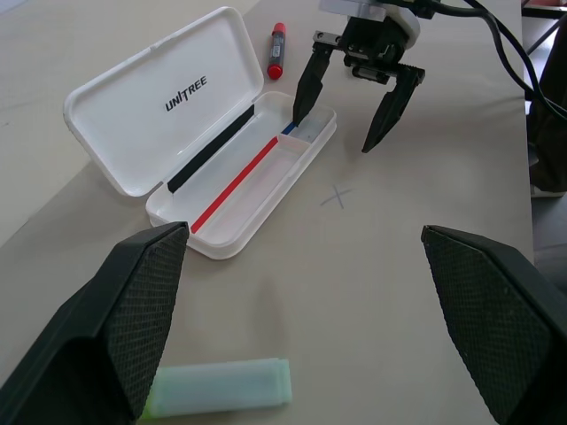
Prompt: Say the depth of the green marker at (222, 390).
A: 19.7cm
B: 74.3cm
C: 38.2cm
Response: A

Prompt: I want to know how far pixel (213, 256) is from the camera.
A: 9.1cm
B: 40.5cm
C: 14.9cm
D: 24.6cm
Response: D

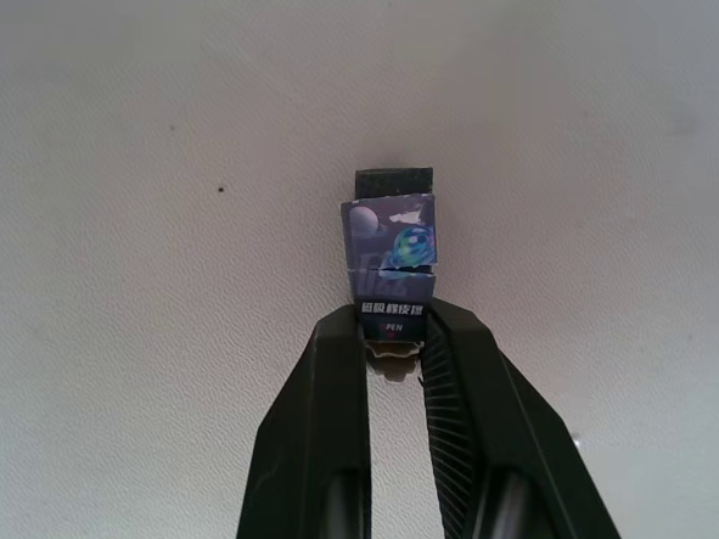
Prompt: Say the depth of the eraser at (387, 245).
A: 4.5cm
B: 8.7cm
C: 2.4cm
Response: B

Prompt: I want to know how far pixel (116, 235) is from the camera.
A: 10.1cm
B: 25.6cm
C: 16.1cm
Response: A

